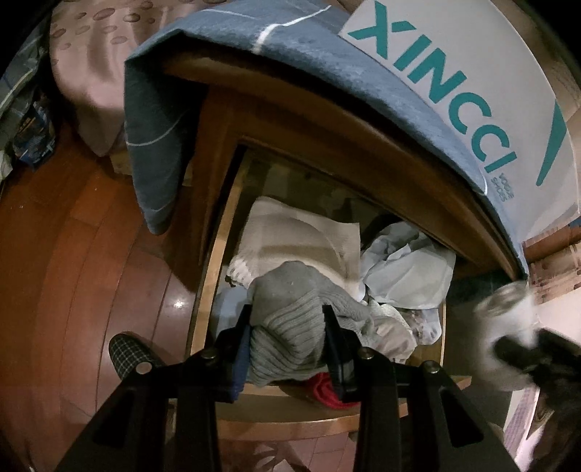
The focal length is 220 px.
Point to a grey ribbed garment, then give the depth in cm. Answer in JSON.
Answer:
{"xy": [290, 320], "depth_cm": 10.0}

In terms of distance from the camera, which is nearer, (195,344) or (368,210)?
(195,344)

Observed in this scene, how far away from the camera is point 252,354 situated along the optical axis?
102 millimetres

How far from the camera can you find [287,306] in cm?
10.4

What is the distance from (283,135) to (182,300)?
42.6 centimetres

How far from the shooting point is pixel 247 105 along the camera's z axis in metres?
0.110

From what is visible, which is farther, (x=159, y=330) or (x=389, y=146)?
(x=159, y=330)

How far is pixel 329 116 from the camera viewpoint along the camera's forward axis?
0.082 m

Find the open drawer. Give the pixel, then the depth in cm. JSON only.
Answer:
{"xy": [203, 290], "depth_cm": 16.6}

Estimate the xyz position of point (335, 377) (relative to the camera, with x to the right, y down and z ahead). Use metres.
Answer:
(0.019, 0.050, 0.076)

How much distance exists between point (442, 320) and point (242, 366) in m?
0.355

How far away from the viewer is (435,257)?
0.879ft

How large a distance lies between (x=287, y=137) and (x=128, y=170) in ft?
1.640

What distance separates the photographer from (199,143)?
0.143 m

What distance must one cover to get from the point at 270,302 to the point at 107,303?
0.471 metres

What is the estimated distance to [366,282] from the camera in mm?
279

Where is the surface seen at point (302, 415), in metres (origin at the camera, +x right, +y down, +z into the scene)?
(0.011, 0.116, 0.125)

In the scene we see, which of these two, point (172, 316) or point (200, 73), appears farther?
point (172, 316)

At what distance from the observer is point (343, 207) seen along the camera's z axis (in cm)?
34.4
